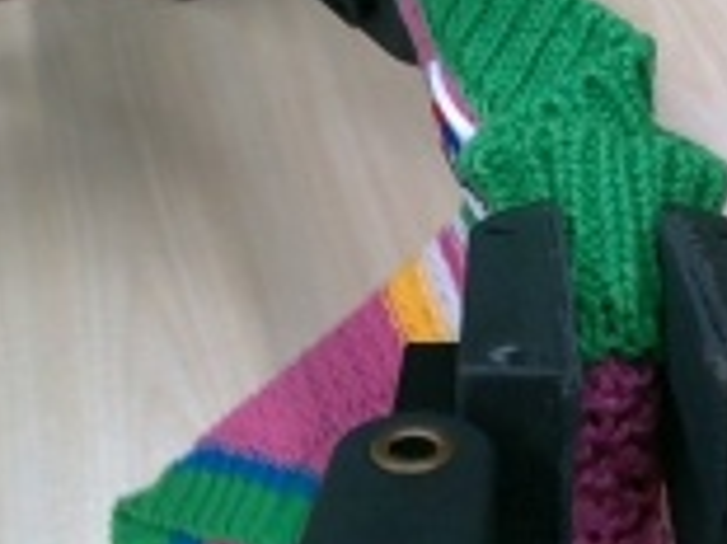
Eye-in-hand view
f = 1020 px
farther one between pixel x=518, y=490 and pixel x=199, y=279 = Pixel x=199, y=279
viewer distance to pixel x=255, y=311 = 12.3 in
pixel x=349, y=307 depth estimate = 12.0 in
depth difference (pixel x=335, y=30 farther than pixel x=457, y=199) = 2.2 in
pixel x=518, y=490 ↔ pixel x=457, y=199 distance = 9.5 in
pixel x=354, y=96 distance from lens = 13.8 in
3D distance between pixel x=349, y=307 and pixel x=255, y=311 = 1.1 in
